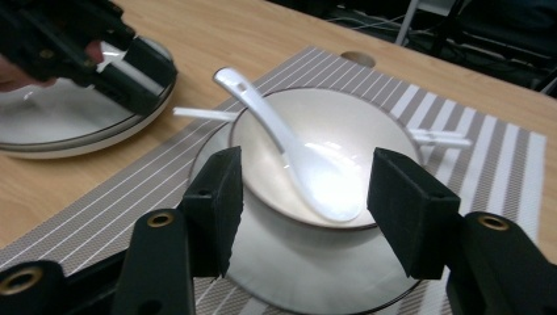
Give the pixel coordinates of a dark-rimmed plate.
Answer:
(294, 263)

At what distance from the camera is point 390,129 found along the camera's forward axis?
0.19 m

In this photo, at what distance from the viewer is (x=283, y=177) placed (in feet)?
0.64

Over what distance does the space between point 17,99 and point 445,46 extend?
209.5 centimetres

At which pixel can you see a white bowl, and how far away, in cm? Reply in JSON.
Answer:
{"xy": [367, 125], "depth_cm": 20.0}

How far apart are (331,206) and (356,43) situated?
322 millimetres

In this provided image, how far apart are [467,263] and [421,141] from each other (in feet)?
0.61

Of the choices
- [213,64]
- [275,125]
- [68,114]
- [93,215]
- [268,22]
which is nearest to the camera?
[275,125]

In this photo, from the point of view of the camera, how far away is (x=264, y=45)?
1.333ft

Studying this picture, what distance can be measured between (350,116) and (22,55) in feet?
0.72

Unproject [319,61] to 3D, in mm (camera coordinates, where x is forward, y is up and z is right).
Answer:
(385, 130, 57)

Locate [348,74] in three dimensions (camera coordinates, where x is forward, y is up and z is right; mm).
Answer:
(367, 107, 91)

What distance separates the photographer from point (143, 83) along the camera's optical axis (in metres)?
0.23

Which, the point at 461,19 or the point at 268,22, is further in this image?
the point at 461,19

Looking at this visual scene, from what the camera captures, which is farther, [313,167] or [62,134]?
[62,134]

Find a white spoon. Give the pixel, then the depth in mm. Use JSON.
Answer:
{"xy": [289, 150], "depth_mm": 192}

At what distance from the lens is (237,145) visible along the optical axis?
17.5 cm

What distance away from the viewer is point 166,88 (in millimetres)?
246

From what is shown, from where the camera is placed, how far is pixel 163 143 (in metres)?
0.26

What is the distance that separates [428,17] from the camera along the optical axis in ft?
5.92
